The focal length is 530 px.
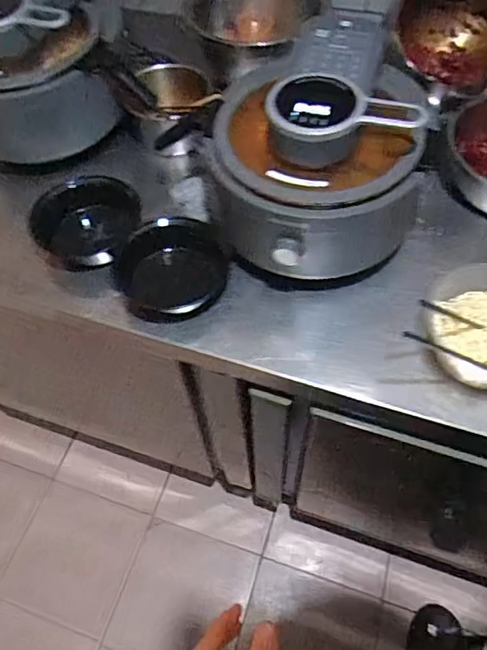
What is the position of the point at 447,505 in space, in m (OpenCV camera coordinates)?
(0.456, 0.401, 1.187)

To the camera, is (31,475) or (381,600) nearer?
(381,600)

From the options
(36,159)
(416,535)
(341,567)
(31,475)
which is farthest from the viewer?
(31,475)

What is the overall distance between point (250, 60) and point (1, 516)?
1.325 m

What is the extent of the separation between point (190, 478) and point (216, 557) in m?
0.214

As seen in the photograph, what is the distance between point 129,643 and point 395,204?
3.910 feet

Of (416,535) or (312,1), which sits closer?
(312,1)

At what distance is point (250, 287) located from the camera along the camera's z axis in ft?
2.594

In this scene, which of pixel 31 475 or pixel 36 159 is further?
pixel 31 475

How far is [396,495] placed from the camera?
120.7cm

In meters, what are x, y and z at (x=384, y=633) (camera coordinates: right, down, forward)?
(0.337, 0.737, 1.276)

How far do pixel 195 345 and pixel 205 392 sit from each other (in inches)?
14.86

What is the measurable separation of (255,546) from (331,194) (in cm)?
105.8

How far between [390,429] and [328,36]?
1.817 ft

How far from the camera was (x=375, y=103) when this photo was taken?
62.9cm

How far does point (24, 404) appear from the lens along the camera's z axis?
1.317 m

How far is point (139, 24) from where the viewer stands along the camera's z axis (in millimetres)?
1194

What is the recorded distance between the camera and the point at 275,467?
120.0cm

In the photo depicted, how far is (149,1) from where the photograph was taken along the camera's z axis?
3.799 feet

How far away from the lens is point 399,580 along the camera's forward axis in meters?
1.323

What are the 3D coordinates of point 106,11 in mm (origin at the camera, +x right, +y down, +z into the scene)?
(-247, -566, 935)

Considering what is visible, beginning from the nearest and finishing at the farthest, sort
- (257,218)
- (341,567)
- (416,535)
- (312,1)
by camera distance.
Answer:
(257,218) < (312,1) < (416,535) < (341,567)

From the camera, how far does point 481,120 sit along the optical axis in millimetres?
879
